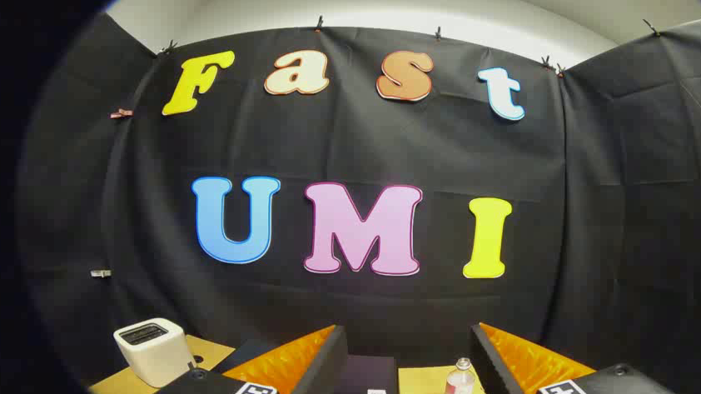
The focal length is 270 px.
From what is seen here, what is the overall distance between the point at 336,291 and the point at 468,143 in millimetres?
707

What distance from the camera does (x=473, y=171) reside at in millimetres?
836

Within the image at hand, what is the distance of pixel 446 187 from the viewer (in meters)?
0.830

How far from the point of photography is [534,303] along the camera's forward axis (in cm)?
75.6

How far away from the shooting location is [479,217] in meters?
0.811

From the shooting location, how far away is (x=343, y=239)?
0.819 metres

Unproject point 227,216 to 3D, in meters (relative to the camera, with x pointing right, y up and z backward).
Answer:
(-0.415, -0.064, -0.847)

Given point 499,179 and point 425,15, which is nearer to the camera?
point 499,179

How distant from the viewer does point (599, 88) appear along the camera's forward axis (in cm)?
63.8

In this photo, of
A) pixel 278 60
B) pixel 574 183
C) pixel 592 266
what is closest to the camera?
pixel 592 266

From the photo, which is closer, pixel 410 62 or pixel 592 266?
pixel 592 266

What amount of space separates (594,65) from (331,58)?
105.7cm

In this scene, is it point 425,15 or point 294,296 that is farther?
point 425,15

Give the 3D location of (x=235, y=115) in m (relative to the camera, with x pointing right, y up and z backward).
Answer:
(-0.435, 0.341, -0.899)

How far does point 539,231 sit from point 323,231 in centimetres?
75.3

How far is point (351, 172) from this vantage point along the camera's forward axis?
0.850 meters

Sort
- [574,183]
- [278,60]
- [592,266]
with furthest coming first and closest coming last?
[278,60], [574,183], [592,266]

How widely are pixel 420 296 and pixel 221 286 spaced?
67.0 cm

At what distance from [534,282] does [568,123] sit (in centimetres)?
76.7

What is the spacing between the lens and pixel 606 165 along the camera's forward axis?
2.074 feet

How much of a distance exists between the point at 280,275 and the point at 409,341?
0.481m

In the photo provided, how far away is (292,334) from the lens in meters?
0.782

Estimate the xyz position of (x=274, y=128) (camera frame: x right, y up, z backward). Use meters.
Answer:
(-0.267, 0.265, -0.884)
